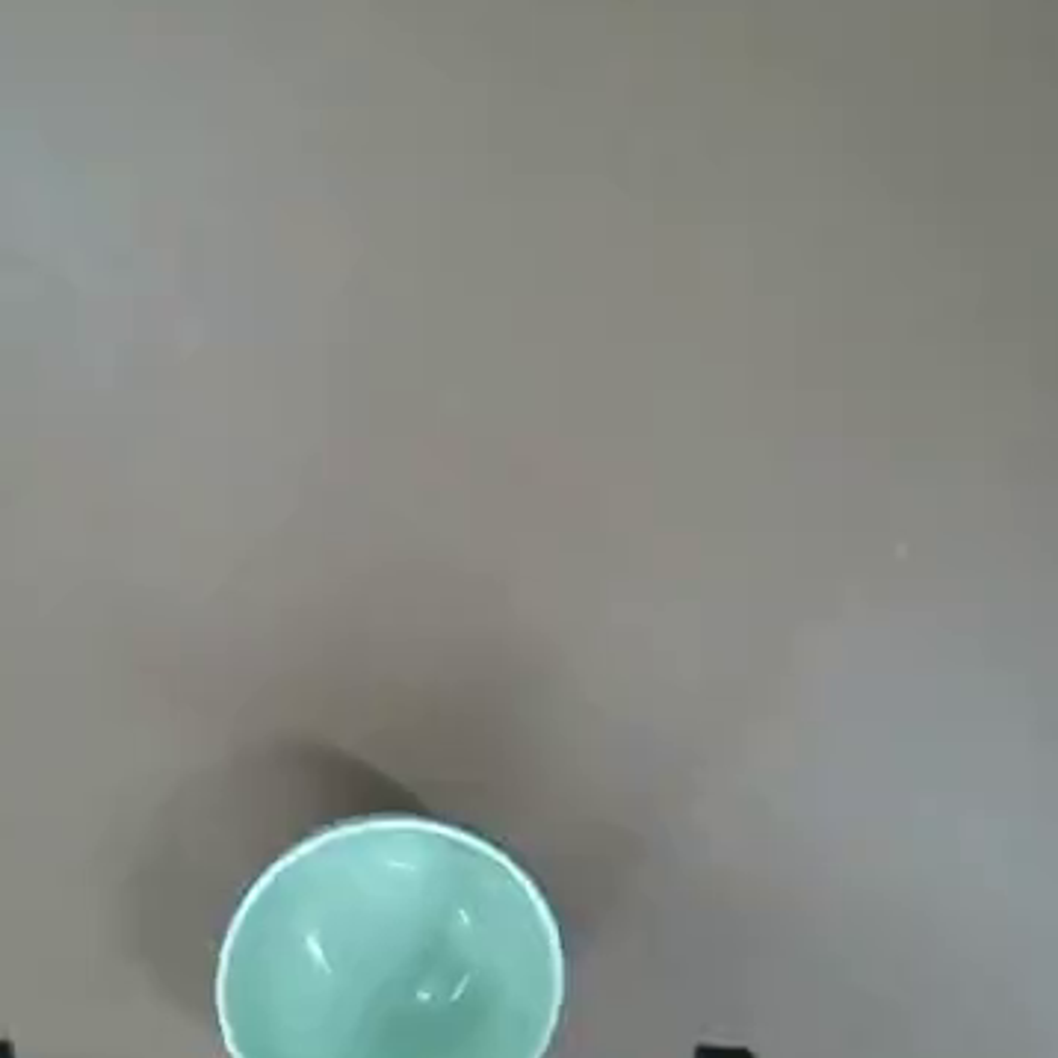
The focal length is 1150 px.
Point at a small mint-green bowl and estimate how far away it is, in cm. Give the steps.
Position in the image: (394, 982)
Edge pixels: (217, 979), (562, 979)
Size in the image = 562 - 217 = 345 px
True size: about 12.2 cm
Depth = focal length * true size / size in the image = 1150 * 12.2 / 345 = 40.7 cm
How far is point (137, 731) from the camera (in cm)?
42.5
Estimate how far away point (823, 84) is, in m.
0.415
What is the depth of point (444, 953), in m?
0.436
